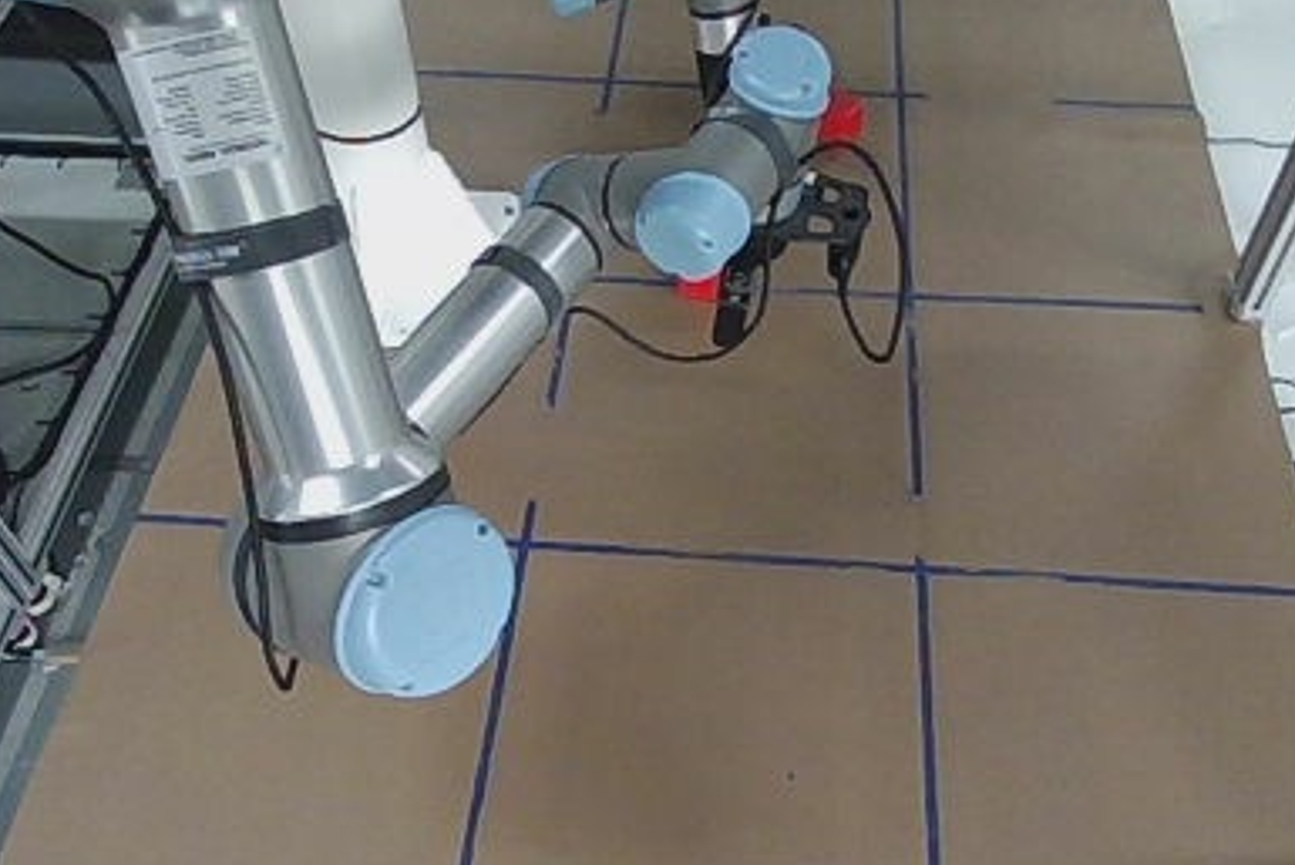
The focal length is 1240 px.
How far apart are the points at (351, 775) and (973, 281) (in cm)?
91.5
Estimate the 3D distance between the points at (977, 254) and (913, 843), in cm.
78.4
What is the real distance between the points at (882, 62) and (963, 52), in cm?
12.4
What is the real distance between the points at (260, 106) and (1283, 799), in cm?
97.5
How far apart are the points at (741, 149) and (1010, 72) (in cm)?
100.4
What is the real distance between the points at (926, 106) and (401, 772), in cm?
116.3
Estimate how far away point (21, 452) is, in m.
2.277
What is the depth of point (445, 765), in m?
1.117
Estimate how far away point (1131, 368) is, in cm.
140.0
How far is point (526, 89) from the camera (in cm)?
170.6
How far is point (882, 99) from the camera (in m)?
1.697
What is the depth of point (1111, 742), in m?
1.129
